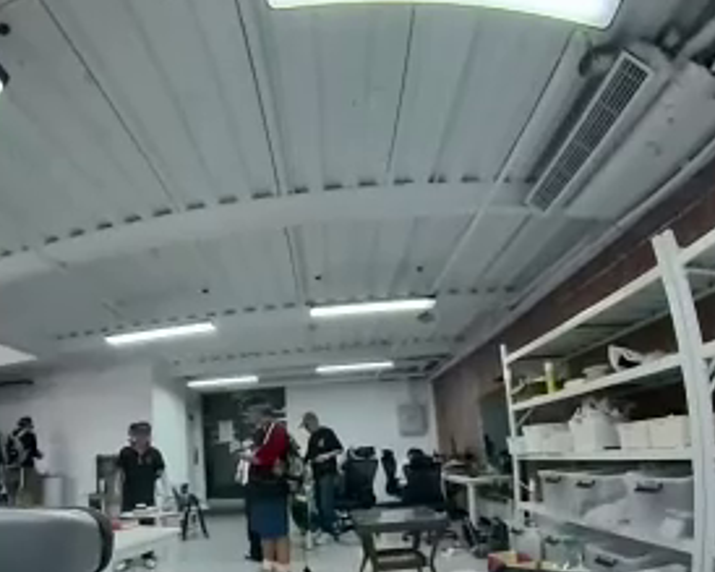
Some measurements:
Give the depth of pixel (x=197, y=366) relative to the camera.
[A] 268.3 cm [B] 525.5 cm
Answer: B
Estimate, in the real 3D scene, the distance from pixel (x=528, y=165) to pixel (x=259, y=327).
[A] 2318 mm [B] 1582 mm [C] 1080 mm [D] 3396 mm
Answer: D
